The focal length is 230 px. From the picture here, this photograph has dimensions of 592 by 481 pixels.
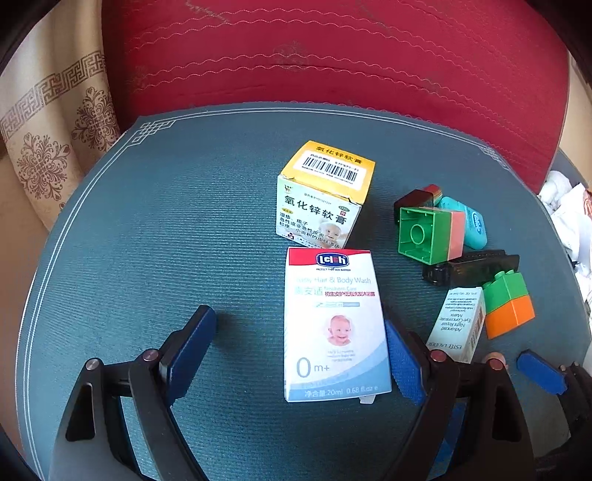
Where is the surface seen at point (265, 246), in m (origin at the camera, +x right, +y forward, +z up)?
(-0.017, 0.148, 0.001)

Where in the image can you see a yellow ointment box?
(326, 192)

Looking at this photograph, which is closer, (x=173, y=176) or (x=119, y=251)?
(x=119, y=251)

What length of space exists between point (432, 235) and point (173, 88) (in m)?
0.474

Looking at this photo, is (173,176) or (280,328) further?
(173,176)

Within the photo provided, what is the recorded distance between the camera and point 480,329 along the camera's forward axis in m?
0.095

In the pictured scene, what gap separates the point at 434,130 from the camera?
1.050ft

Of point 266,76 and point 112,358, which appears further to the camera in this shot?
point 266,76

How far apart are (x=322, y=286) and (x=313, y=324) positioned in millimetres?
19

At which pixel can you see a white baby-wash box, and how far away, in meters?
(332, 325), 0.093 meters

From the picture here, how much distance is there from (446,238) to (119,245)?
0.761ft

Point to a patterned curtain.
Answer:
(55, 148)

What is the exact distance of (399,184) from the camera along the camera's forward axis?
19.9cm

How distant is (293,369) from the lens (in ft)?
0.268

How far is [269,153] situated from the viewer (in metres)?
0.218

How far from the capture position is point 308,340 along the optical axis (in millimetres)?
89

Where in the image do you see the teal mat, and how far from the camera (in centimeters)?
(147,259), 13.7 centimeters

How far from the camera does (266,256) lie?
14.4cm

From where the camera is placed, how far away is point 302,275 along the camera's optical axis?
0.107 meters

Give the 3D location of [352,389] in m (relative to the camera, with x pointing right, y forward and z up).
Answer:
(0.024, 0.078, -0.057)

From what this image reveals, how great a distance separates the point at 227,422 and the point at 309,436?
0.134 feet
